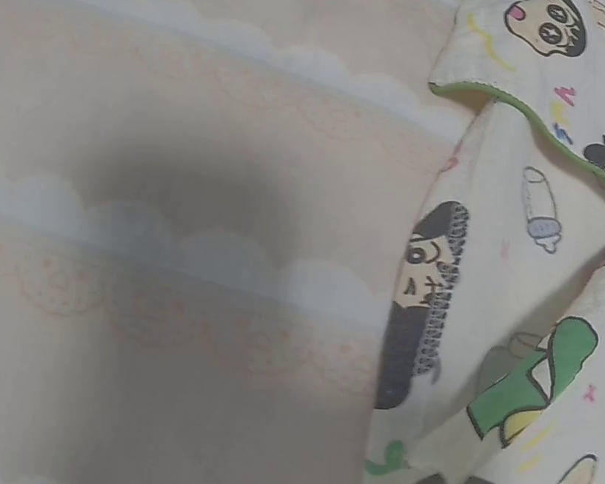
Please verify whether the lens is less than 200 mm from the spot at (212,147). Write 1 for yes and 0 for no.
1
Estimate the real-world distance between the spot at (592,454) and the spot at (420,205). No need to be exact.
119 mm.
Camera distance of the spot at (580,391)? No need to be exact.
109 mm.
what is distance of the spot at (162,459) to the camera
No need to be exact.
97 mm.
Is the spot at (140,154) or the spot at (345,479) the nearer one?
The spot at (345,479).
